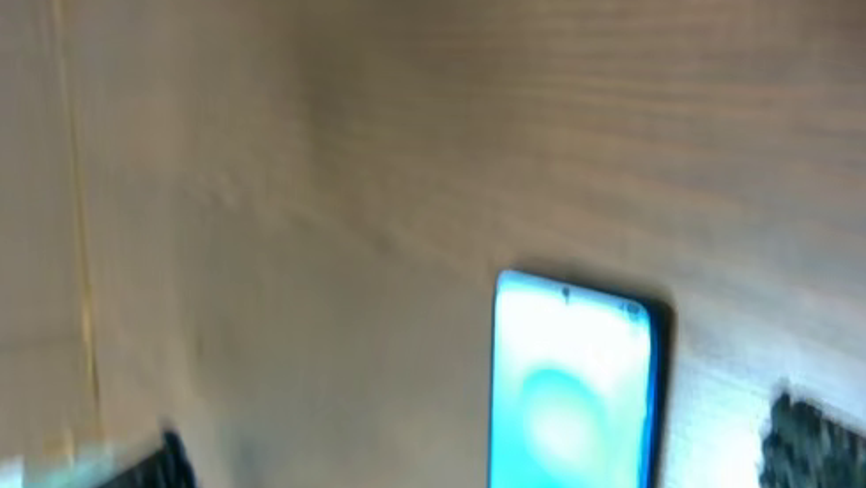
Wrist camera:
You're trying to reach the phone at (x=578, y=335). Move left or right? Use a full sentence.
To bring the tool in line with the phone, nudge it right.

Still short of the phone after the jaws advance 6 cm straight ahead? Yes or no?
yes

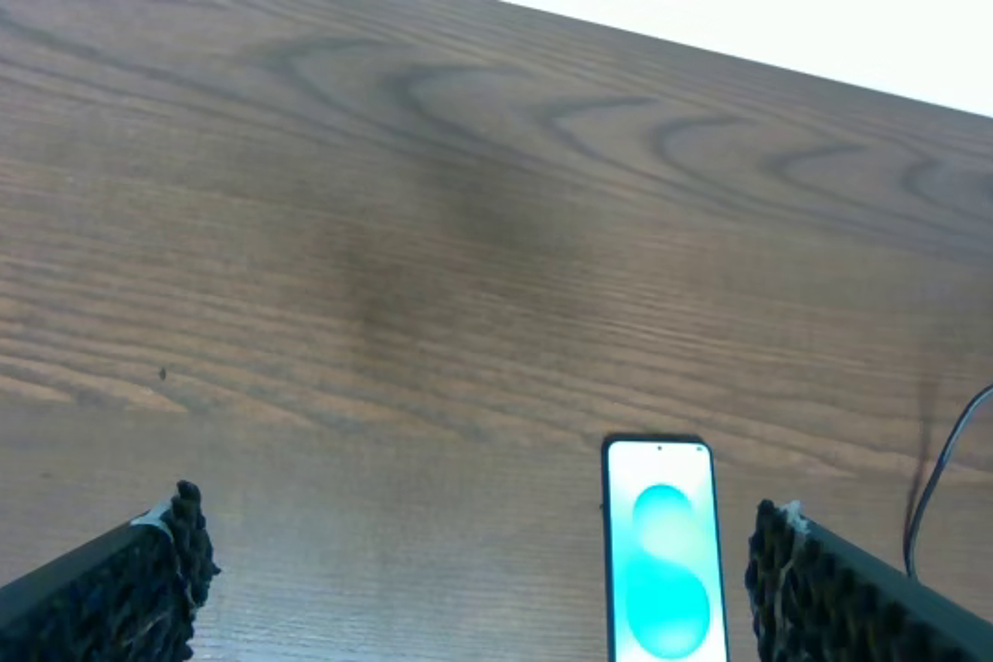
You're trying to reach the phone. Move left or right? Use a full sentence.
To bring the tool in line with the phone, nudge it right.

Still short of the phone after the jaws advance 10 cm straight ahead? Yes or no?
yes

